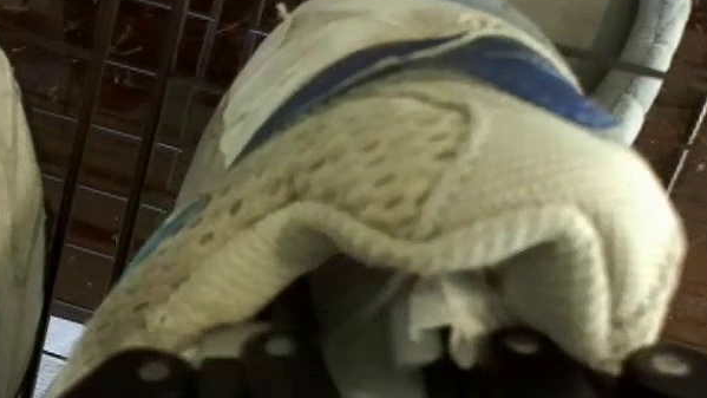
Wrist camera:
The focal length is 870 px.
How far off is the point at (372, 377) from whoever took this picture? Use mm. 133 millimetres
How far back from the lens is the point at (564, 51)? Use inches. 13.4 inches
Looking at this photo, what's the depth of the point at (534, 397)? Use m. 0.114 metres
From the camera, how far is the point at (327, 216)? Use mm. 120 millimetres
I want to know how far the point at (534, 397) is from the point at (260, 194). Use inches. 1.8 inches
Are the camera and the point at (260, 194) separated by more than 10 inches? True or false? false
